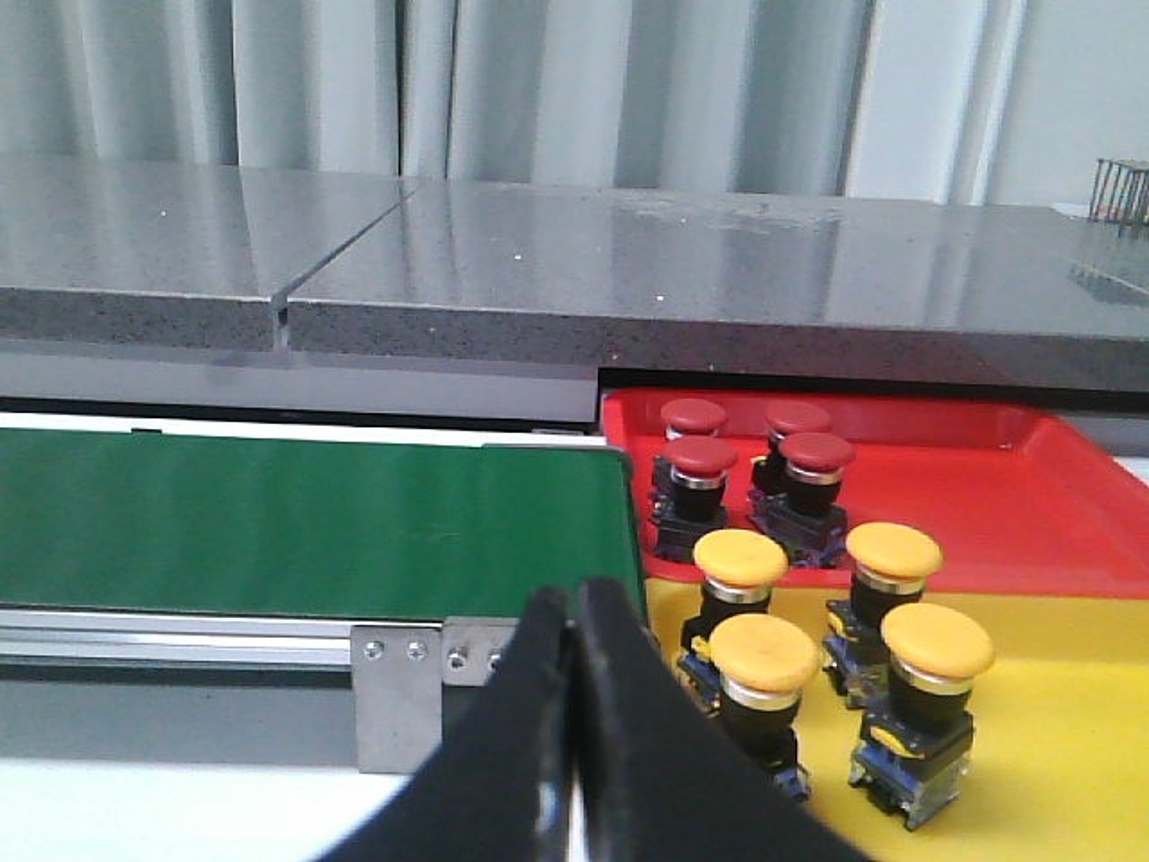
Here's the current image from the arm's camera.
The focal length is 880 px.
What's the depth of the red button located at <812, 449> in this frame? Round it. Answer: 46 centimeters
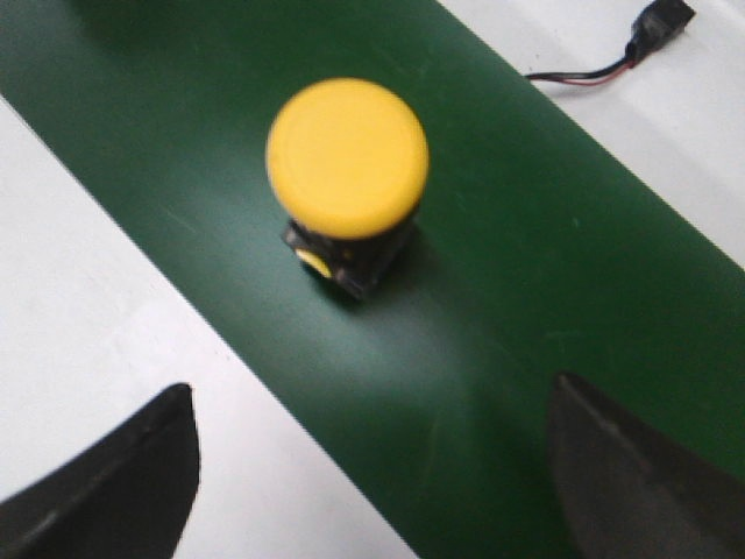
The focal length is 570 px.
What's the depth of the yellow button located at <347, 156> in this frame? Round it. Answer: 12 centimeters
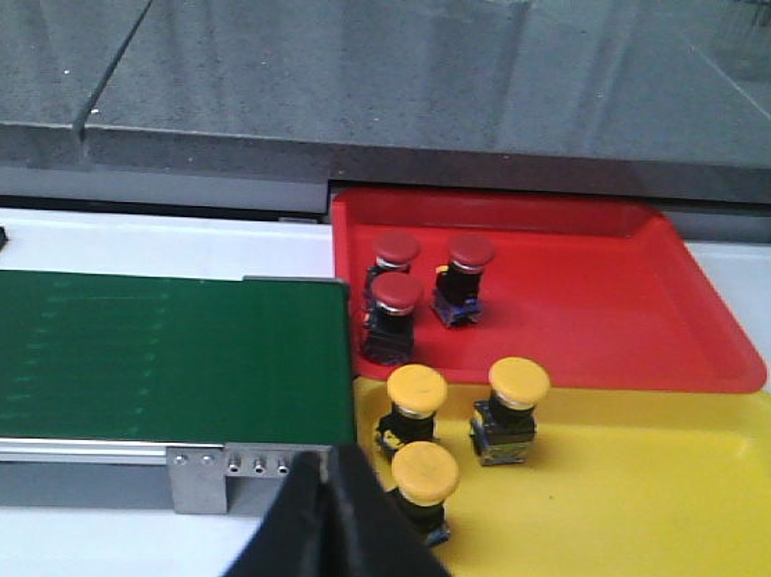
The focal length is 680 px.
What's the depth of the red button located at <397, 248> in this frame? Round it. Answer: 53 centimeters
